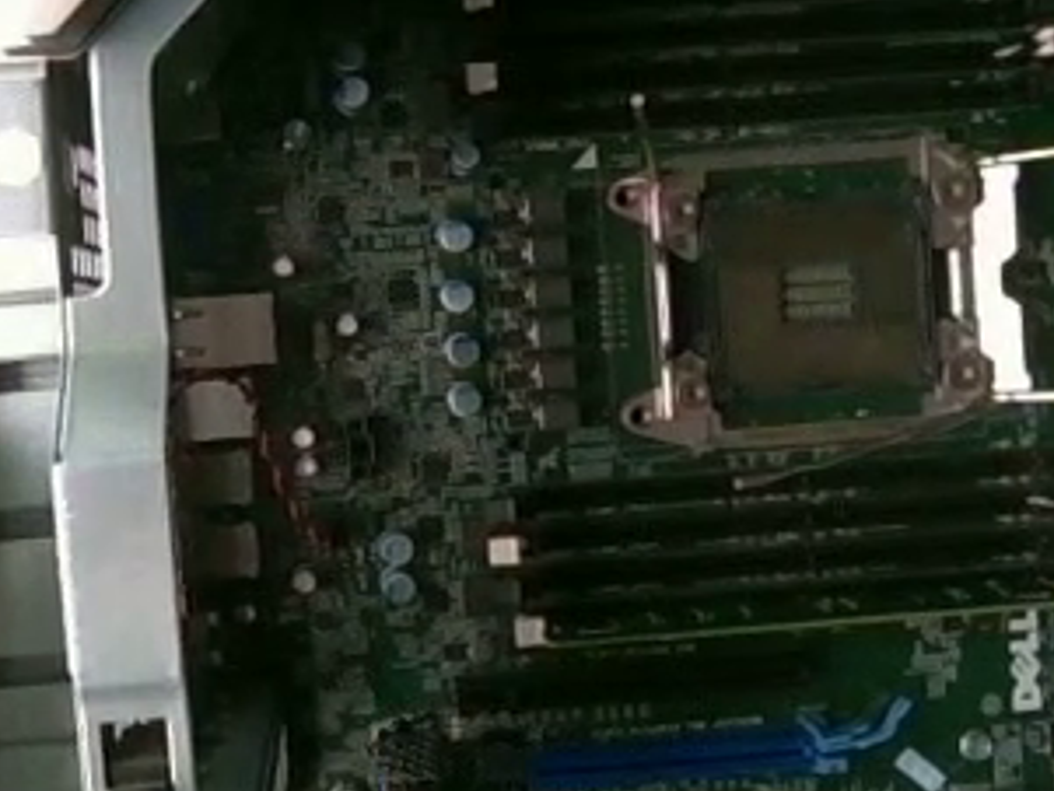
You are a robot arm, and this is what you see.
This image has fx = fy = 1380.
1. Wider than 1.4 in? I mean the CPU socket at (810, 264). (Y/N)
Y
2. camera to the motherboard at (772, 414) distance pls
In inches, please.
13.8 in
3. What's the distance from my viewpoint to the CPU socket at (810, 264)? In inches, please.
13.8 in
